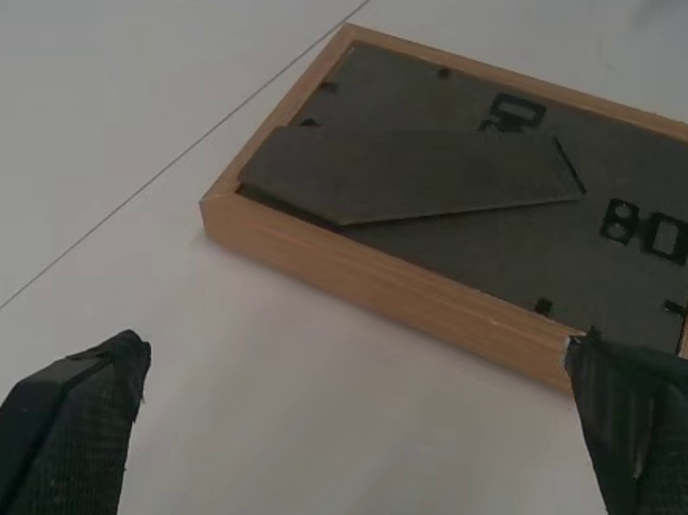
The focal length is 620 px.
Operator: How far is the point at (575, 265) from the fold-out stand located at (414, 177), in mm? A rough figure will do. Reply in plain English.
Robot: I'd say 62 millimetres.
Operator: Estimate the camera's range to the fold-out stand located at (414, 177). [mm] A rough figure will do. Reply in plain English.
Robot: 225 millimetres or so.
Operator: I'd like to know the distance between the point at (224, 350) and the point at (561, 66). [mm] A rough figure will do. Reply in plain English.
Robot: Roughly 219 millimetres in a straight line.
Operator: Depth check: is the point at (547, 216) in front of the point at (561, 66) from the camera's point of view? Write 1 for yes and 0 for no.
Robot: 1
